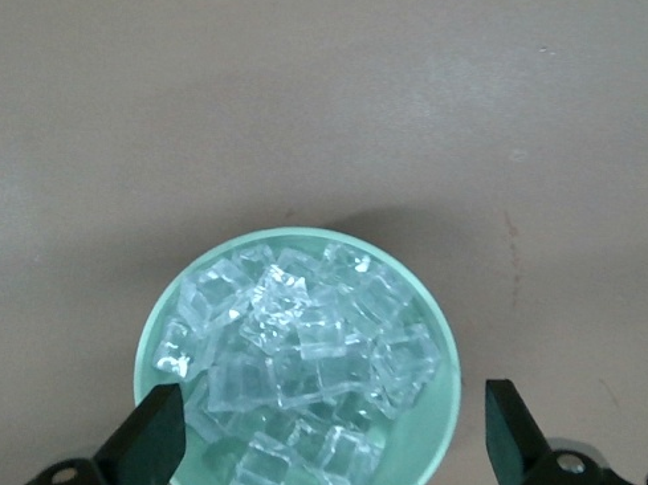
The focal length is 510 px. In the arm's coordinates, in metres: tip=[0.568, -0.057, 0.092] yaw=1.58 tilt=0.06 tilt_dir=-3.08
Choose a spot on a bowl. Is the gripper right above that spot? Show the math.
Bowl: pixel (426, 441)
Spot straight below the gripper: (343, 332)
Offset right in the picture ≈ 0.036 m
Offset up in the picture ≈ -0.045 m
Picture right, in the arm's axes = (cos(yaw), sin(yaw)) = (cos(1.58), sin(1.58)) = (-0.009, 1.000)
Picture up, in the arm's axes = (-sin(yaw), cos(yaw)) = (-1.000, -0.009)
Move = offset right * picture right + offset up * picture up = 0.036 * (-0.009, 1.000) + (-0.045) * (-1.000, -0.009) = (0.045, 0.036) m
Goal = tip + move = (0.568, -0.057) + (0.045, 0.036) = (0.613, -0.021) m
Distance to move = sqrt(0.045^2 + 0.036^2) = 0.058 m
Lined up (within 0.02 m)? 0.058 >= 0.02, so no
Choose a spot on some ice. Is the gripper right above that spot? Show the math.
Ice: pixel (293, 377)
Spot straight below the gripper: (343, 332)
Offset right in the picture ≈ -0.022 m
Offset up in the picture ≈ -0.021 m
Picture right, in the arm's axes = (cos(yaw), sin(yaw)) = (cos(1.58), sin(1.58)) = (-0.009, 1.000)
Picture up, in the arm's axes = (-sin(yaw), cos(yaw)) = (-1.000, -0.009)
Move = offset right * picture right + offset up * picture up = -0.022 * (-0.009, 1.000) + (-0.021) * (-1.000, -0.009) = (0.021, -0.022) m
Goal = tip + move = (0.568, -0.057) + (0.021, -0.022) = (0.589, -0.079) m
Distance to move = sqrt(0.021^2 + (-0.022)^2) = 0.030 m
Lined up (within 0.02 m)? 0.030 >= 0.02, so no
